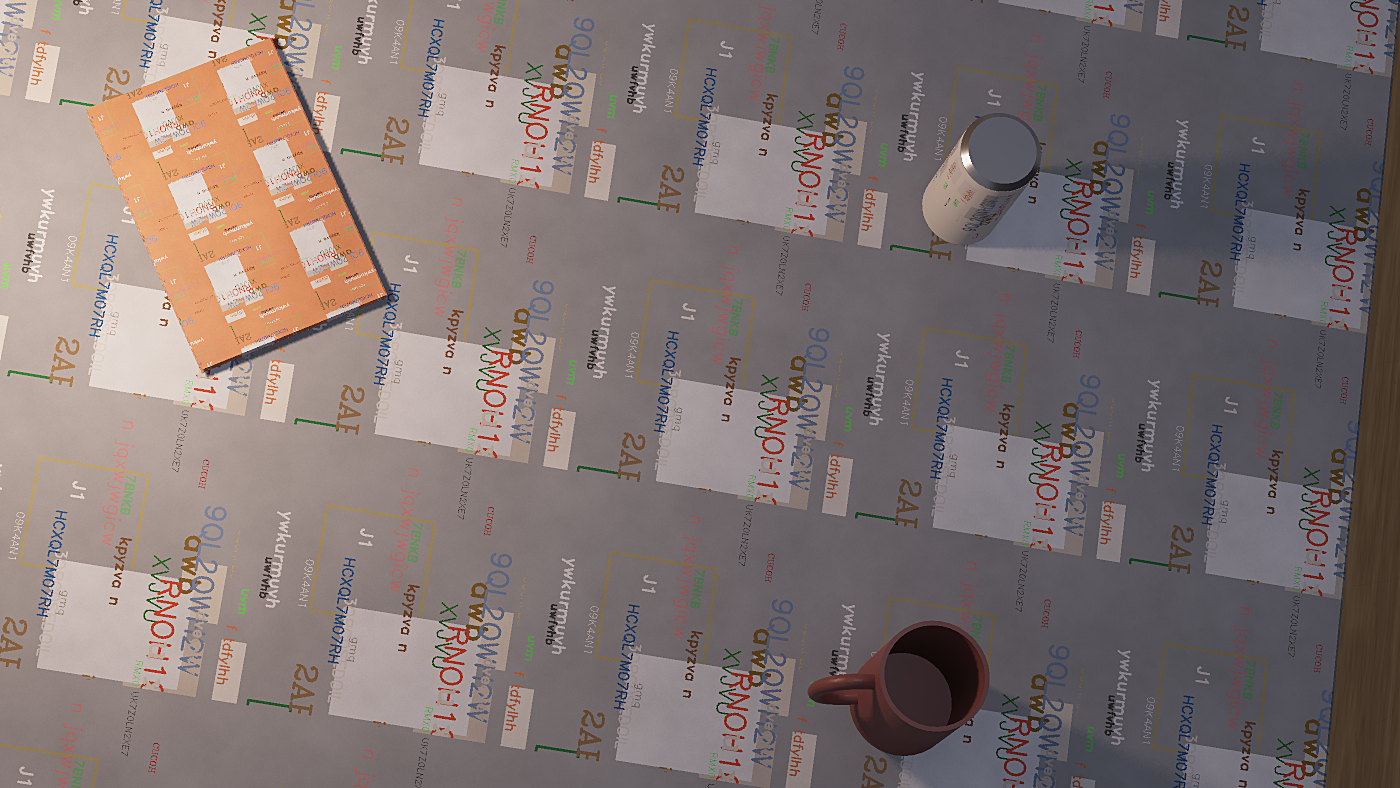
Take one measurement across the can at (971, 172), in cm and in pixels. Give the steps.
Physical size ~ 5.2 cm
Edges: (949, 155), (1013, 203)
Size in the image = sqrt((1013 - 949)**2 + (203 - 155)**2) = 80 px
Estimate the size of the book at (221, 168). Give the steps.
Physical size ~ 19.2 cm
Edges: (179, 73), (294, 334)
Size in the image = sqrt((294 - 179)**2 + (334 - 73)**2) = 285 px
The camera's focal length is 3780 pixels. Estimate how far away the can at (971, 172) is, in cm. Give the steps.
Depth = focal length * physical size / size in the image = 3780 * 5.2 / 80 = 245.7 cm
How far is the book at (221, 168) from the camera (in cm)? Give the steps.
Depth = focal length * physical size / size in the image = 3780 * 19.2 / 285 = 254.7 cm
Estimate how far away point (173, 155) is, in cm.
247.6
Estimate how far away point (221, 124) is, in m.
2.486
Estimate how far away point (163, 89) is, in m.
2.486
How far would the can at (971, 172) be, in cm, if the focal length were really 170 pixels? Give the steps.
Depth = focal length * physical size / size in the image = 170 * 5.2 / 80 = 11.1 cm
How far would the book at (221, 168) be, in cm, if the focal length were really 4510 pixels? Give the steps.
Depth = focal length * physical size / size in the image = 4510 * 19.2 / 285 = 303.8 cm
